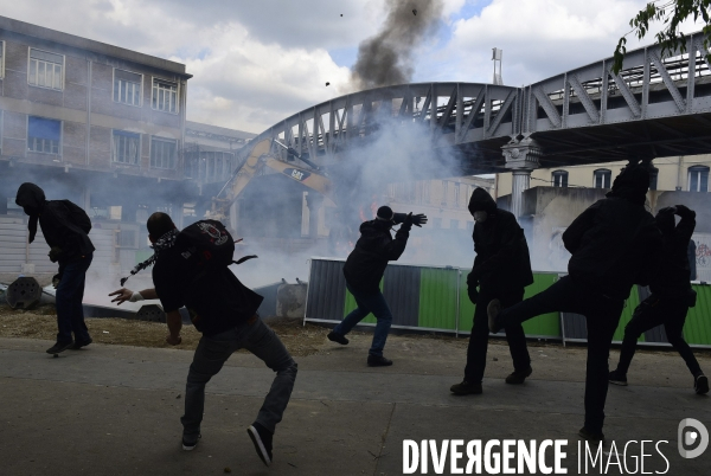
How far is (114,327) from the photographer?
7.93 meters

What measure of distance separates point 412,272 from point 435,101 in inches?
416

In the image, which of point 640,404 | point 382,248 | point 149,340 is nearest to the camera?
point 640,404

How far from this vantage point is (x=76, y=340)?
6203mm

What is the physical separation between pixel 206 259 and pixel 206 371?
0.68 metres

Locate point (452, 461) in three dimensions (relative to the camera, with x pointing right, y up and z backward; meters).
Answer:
(0.57, -1.31, -3.42)

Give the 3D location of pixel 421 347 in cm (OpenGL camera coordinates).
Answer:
(83, -139, -736)

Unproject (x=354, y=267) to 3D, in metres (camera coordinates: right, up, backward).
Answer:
(-0.01, -0.31, -6.18)

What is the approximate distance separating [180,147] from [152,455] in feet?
86.4

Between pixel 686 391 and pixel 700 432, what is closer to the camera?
pixel 700 432

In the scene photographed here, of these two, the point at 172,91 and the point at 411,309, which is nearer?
the point at 411,309

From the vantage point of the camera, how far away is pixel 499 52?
1275 inches

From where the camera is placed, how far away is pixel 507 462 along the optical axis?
341 centimetres

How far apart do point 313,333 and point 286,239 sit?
49.5 feet

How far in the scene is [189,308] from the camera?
3.39 metres

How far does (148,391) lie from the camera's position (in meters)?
4.76

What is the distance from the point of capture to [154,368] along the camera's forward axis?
18.3ft

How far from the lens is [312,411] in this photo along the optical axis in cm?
432

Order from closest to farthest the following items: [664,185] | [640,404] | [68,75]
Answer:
[640,404] < [68,75] < [664,185]

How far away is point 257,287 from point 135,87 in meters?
18.0

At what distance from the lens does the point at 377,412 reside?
4293 millimetres

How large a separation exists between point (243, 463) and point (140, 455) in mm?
621

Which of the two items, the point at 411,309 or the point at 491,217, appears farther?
the point at 411,309
